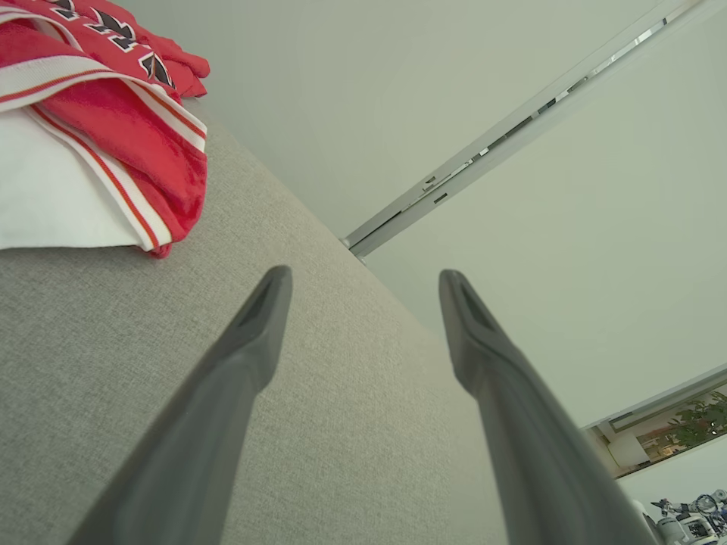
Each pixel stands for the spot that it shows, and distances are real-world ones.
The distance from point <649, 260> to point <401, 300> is 26 in.
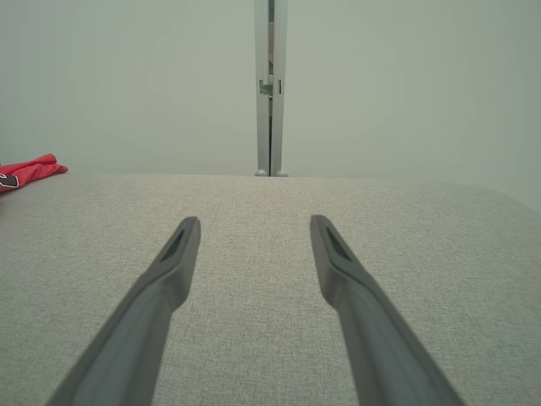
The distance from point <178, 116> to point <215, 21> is 11 in.
